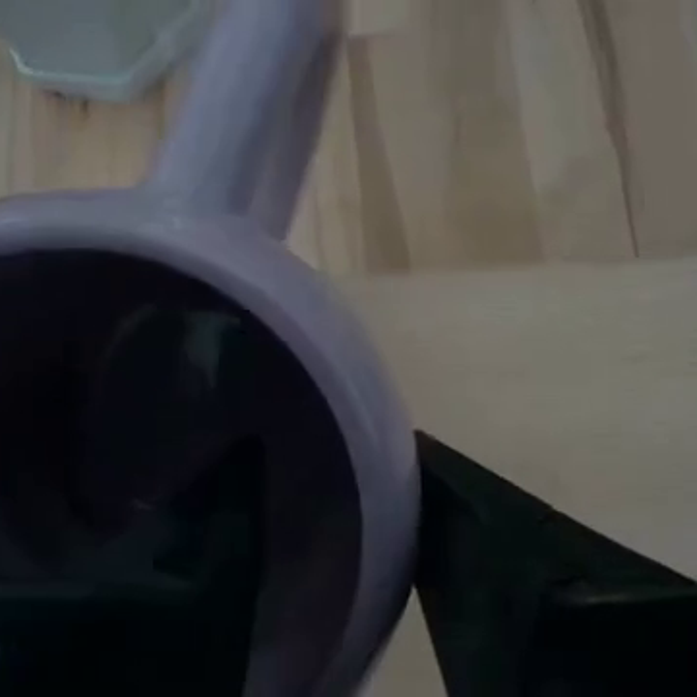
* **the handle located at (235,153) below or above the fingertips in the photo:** Above.
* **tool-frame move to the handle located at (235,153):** Left 0.7 inches, up 2.0 inches and forward 0.4 inches.
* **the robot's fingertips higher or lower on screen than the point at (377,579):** Higher.
